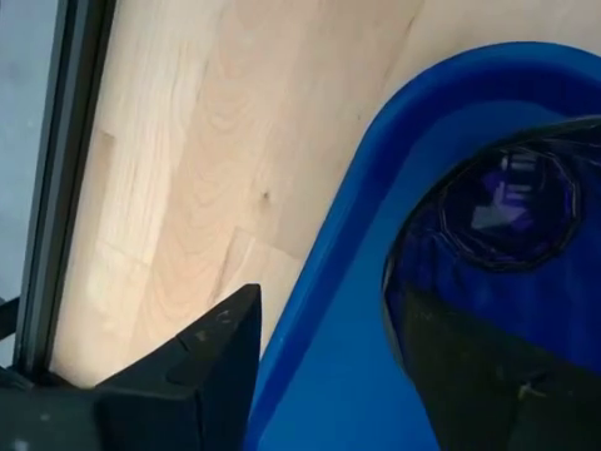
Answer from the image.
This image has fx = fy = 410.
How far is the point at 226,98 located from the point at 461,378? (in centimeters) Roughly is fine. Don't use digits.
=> Nineteen centimetres
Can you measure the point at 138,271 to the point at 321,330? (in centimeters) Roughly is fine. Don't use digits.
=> Thirteen centimetres
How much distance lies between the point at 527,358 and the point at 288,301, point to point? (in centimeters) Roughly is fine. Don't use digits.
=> Eighteen centimetres
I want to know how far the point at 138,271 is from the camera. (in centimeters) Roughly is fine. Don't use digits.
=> Twenty-seven centimetres
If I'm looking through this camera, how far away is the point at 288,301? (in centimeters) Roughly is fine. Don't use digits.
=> Twenty-four centimetres
